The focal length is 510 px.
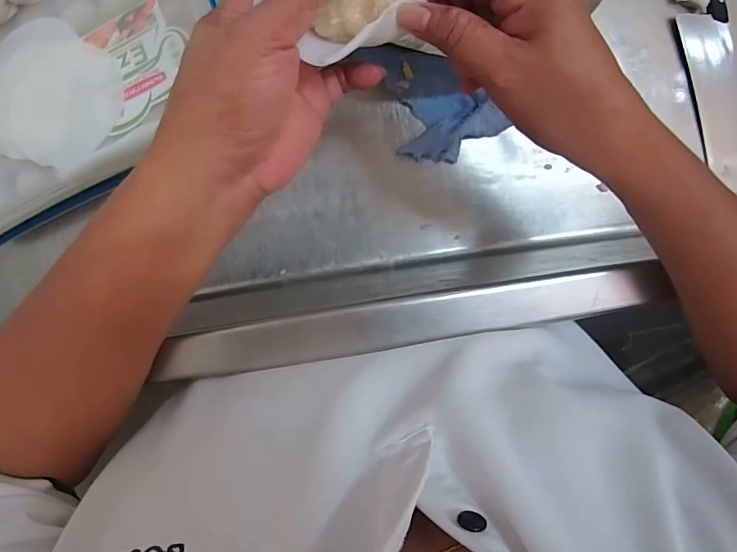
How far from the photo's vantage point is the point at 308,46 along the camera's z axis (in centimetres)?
21.8

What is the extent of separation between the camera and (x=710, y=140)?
426 mm

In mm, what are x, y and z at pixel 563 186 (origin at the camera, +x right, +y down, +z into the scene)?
(179, -83, 431)

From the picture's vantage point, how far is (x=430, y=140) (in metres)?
0.409

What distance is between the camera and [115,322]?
20.7 cm

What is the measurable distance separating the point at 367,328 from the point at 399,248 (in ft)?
0.528

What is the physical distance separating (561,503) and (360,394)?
10.6 centimetres

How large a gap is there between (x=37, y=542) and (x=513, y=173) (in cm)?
42.9

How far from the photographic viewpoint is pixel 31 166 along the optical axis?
314mm

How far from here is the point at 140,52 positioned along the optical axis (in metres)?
0.307

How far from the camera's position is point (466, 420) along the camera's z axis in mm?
204

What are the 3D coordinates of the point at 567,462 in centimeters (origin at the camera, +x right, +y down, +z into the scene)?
(8.2, 7.2, 18.1)

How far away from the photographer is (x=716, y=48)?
41.2 centimetres

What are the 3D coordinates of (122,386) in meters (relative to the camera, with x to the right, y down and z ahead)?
(-0.125, 0.056, 0.231)

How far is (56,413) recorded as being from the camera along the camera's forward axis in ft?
0.649

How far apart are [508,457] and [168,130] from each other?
0.194m
